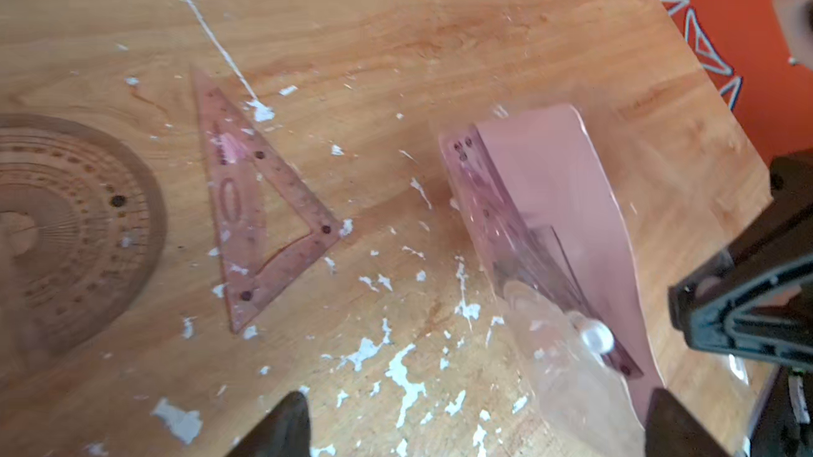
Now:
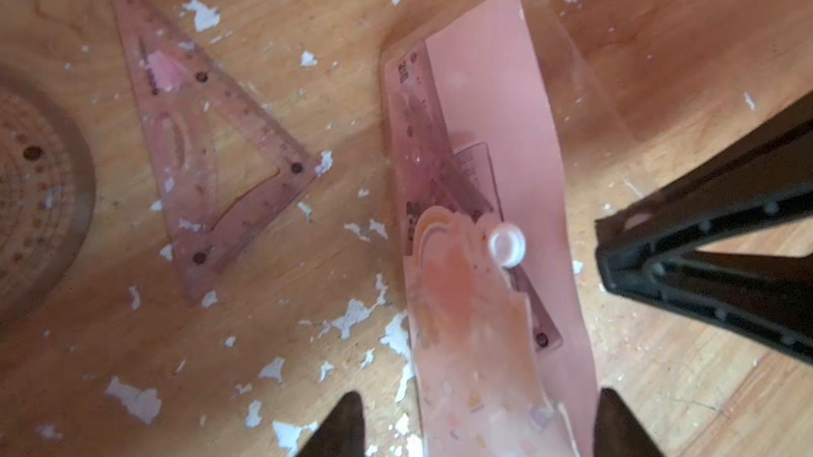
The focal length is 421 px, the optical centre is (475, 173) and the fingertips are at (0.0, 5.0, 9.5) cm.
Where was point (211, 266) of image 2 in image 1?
[255, 303]
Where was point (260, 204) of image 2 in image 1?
[297, 256]
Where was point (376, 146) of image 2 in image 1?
[385, 218]
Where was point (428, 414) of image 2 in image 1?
[422, 439]
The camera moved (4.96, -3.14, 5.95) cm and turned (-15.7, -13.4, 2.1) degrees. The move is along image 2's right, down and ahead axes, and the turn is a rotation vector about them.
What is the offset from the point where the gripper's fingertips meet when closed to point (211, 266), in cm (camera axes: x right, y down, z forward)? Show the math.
Same point in image 1: (255, 303)
Lens distortion: small
With the camera's turn undone = (255, 303) rotated by (15.7, 13.4, -2.1) degrees = (378, 183)
Shift in x = 378 - 211 = 167 px
Pixels from centre = 378 - 475 = -97 px
Depth = (focal length * move right - pixels from centre * move ahead) / shift = (421 * 4.96 - (-97) * 5.95) / 167 = (2088.16 - (-577.15)) / 167 = 2665.31 / 167 = 16.0 cm
Right of the camera ~ -10.1 cm
Down from the camera ~ 3.3 cm
Offset = (right, down, depth) - fingertips = (-10.1, 3.3, 16.0) - (0.0, 5.0, 9.5) = (-10.1, -1.7, 6.5) cm
Between the fingers? no
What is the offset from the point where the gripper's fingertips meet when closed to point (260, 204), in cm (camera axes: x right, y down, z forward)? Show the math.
Same point in image 1: (297, 256)
Lens distortion: small
With the camera's turn undone = (297, 256) rotated by (15.7, 13.4, -2.1) degrees = (408, 142)
Shift in x = 408 - 260 = 148 px
Pixels from centre = 408 - 475 = -67 px
Depth = (focal length * move right - pixels from centre * move ahead) / shift = (421 * 4.96 - (-67) * 5.95) / 148 = (2088.16 - (-398.65)) / 148 = 2486.81 / 148 = 16.8 cm
Right of the camera = (x - centre x) * depth / focal length = (260 - 475) * 16.8 / 421 = -8.6 cm
Down from the camera = (y - centre y) * depth / focal length = (204 - 173) * 16.8 / 421 = 1.2 cm
Offset = (right, down, depth) - fingertips = (-8.6, 1.2, 16.8) - (0.0, 5.0, 9.5) = (-8.6, -3.8, 7.3) cm
Between the fingers? no
